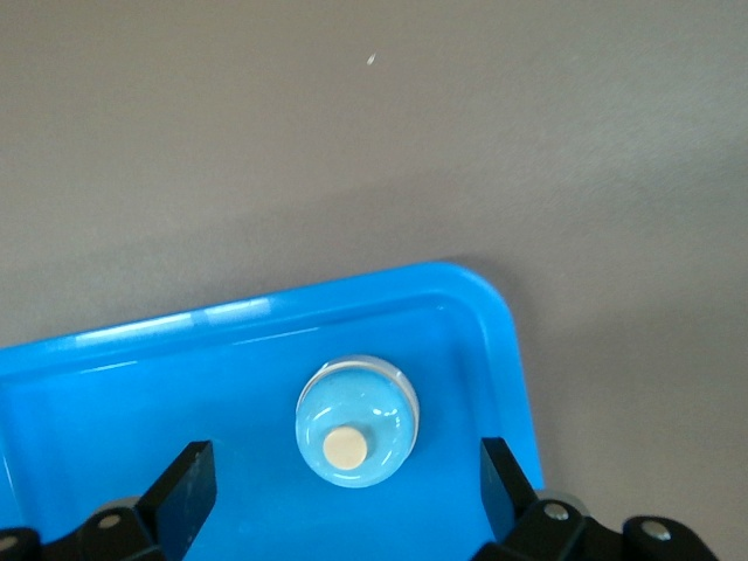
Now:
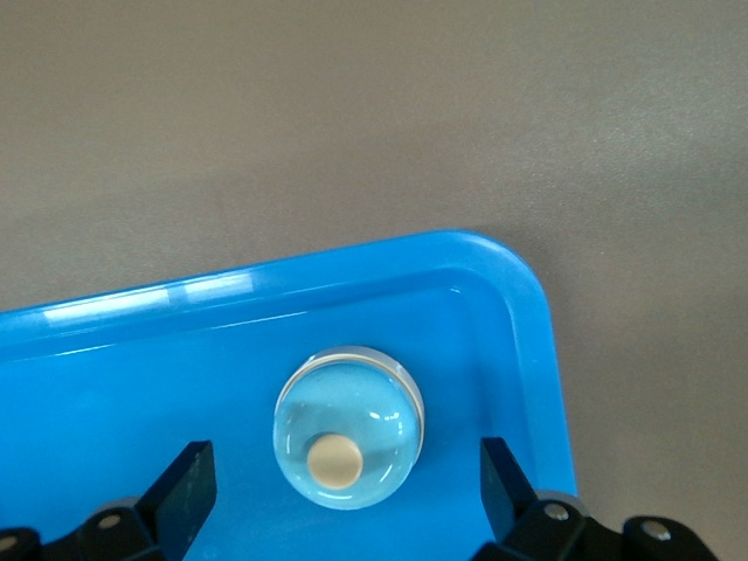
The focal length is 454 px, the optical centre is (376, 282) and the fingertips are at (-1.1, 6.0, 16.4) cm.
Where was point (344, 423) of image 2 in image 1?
[352, 418]
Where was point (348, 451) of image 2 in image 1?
[356, 440]
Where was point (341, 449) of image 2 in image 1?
[350, 439]
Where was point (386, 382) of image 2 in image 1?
[386, 385]
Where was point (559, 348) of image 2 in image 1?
[523, 355]
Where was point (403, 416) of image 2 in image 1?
[400, 412]
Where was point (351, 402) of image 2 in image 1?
[357, 401]
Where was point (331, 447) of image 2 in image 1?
[342, 437]
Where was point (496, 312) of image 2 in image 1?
[473, 327]
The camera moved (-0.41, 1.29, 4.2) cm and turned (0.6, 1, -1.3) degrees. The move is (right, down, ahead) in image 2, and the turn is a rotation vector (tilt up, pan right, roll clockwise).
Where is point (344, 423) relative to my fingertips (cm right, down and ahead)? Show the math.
In image 1: (352, 418)
Lens distortion: small
With the camera's turn undone = (352, 418) rotated by (-0.6, -1, 1.3) degrees = (341, 423)
Parallax in x = 341 − 344 = -3 px, too small to triangulate
Depth ≈ 16.5 cm
Right of the camera = (x − centre x) × depth / focal length = (344 − 376) × 16.5 / 454 = -1.2 cm
Down from the camera = (y − centre y) × depth / focal length = (423 − 282) × 16.5 / 454 = 5.1 cm
Offset = (right, down, depth) − fingertips = (-1.2, 5.1, 16.5) − (-1.1, 6.0, 16.4) = (-0.1, -0.9, 0.1) cm
If I closed now, would that point be between the fingertips? yes
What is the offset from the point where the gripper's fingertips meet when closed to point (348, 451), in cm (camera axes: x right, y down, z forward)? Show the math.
In image 1: (356, 440)
Lens distortion: small
With the camera's turn undone = (356, 440) rotated by (-0.6, -1, 1.3) degrees = (344, 445)
Parallax in y = 445 − 451 = -6 px, too small to triangulate
Depth ≈ 15.8 cm
Right of the camera = (x − centre x) × depth / focal length = (348 − 376) × 15.8 / 454 = -1.0 cm
Down from the camera = (y − centre y) × depth / focal length = (451 − 282) × 15.8 / 454 = 5.9 cm
Offset = (right, down, depth) − fingertips = (-1.0, 5.9, 15.8) − (-1.1, 6.0, 16.4) = (0.1, -0.1, -0.6) cm
If I closed now, would that point be between the fingertips? yes
